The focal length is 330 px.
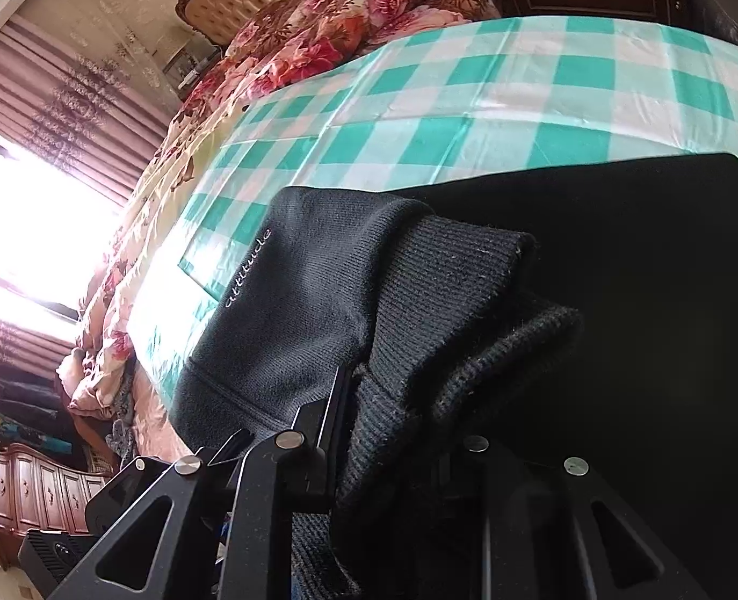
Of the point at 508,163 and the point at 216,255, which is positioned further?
the point at 216,255

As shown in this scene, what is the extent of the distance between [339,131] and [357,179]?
0.107 meters

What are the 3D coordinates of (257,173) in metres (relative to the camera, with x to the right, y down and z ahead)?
(-0.172, -0.194, 0.464)

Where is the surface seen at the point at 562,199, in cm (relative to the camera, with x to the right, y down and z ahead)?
(11.3, -5.9, 16.5)

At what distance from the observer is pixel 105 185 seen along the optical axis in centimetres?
164.7

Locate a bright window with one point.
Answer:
[19,221]

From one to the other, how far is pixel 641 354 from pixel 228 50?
1.831 m

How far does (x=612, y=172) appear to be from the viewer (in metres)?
0.147

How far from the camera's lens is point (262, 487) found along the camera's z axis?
0.212 ft

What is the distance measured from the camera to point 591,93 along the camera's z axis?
0.193 m

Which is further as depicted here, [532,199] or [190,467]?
[532,199]

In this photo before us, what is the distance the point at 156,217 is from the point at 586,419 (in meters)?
0.910

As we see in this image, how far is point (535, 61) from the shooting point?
0.780ft

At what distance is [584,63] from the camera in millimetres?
204

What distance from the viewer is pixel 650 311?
11.8cm

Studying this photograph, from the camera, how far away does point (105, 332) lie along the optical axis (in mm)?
777

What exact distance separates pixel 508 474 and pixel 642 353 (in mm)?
107
